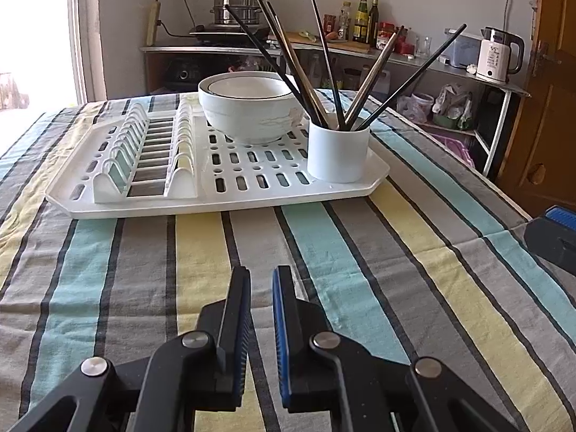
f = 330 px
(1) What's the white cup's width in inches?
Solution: 2.5
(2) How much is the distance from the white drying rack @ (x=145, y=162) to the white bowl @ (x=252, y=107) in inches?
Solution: 5.8
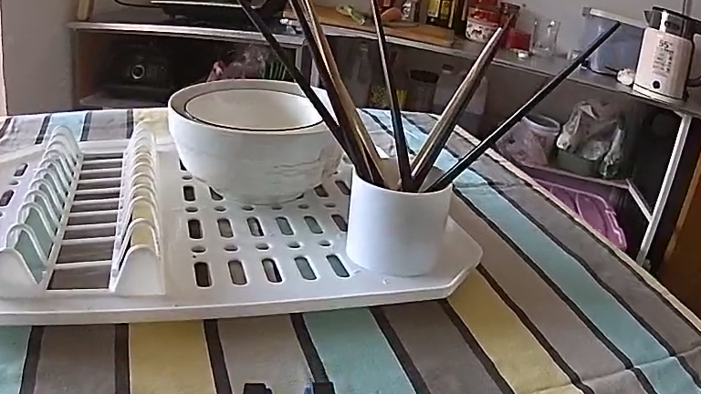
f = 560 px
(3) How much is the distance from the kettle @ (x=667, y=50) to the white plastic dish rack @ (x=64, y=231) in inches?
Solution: 55.0
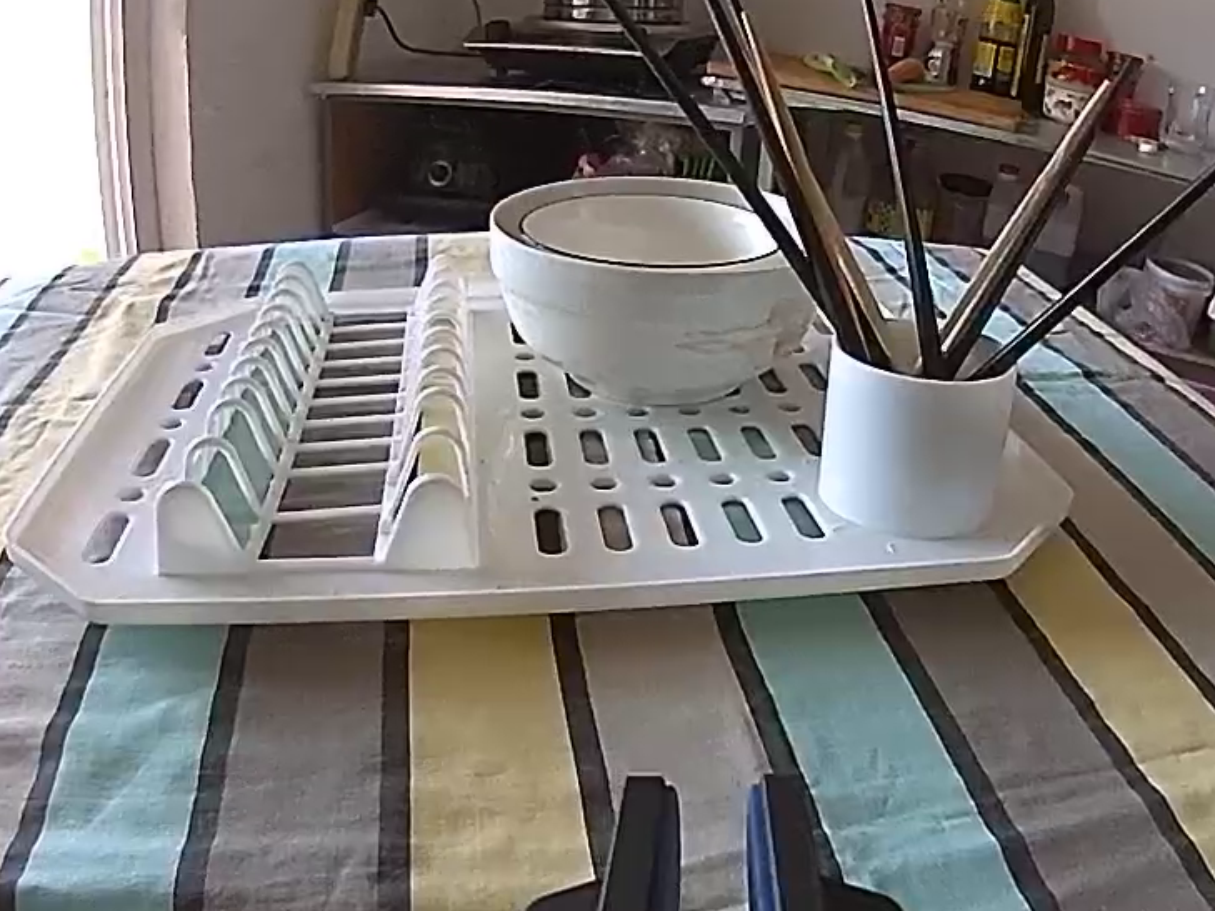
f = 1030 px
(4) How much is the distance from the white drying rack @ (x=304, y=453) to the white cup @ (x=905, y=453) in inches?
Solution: 9.2
